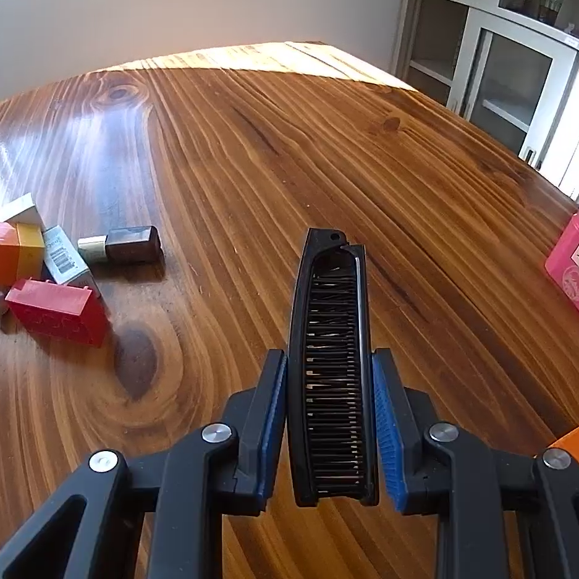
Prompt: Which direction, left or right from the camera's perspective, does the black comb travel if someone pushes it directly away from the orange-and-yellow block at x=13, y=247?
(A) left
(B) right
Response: (B) right

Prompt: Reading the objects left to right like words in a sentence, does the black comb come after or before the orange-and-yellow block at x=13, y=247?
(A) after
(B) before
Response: (A) after

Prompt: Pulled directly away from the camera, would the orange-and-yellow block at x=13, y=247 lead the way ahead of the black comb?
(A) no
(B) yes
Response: (B) yes

